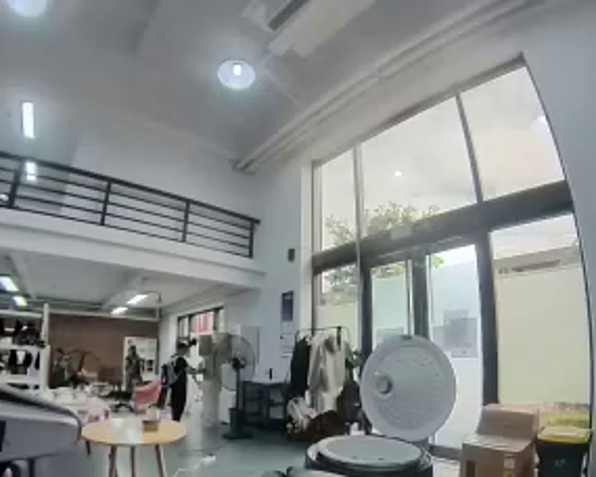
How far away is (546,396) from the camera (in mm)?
2360

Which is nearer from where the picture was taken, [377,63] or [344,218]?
[377,63]

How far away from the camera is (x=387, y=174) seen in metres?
4.726

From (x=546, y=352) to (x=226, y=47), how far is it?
569.1 centimetres

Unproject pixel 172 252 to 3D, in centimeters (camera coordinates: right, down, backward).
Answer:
(-198.3, 16.5, -487.1)

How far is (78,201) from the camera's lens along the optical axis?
4.478 meters

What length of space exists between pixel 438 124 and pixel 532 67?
1411 mm

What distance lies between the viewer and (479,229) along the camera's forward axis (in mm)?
3444

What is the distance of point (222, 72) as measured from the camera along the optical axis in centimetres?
460.5

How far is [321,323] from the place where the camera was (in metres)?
4.859

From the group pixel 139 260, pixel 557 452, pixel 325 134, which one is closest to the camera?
pixel 557 452

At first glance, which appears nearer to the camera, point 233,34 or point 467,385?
point 467,385

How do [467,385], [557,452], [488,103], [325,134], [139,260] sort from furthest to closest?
[325,134], [139,260], [488,103], [467,385], [557,452]

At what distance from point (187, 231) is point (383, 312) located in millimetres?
3469

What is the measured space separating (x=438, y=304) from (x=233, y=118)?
478.9 centimetres

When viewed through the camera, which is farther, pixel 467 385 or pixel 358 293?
pixel 358 293

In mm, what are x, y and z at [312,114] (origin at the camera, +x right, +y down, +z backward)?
(235, -1983, -5096)

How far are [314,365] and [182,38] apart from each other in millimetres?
5110

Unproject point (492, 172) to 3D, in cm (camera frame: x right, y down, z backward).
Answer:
(227.3, -85.8, -353.9)

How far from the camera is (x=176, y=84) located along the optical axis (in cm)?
517.5

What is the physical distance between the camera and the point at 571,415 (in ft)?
6.937

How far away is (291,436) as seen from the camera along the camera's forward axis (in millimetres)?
3843

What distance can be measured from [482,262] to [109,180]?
17.627ft
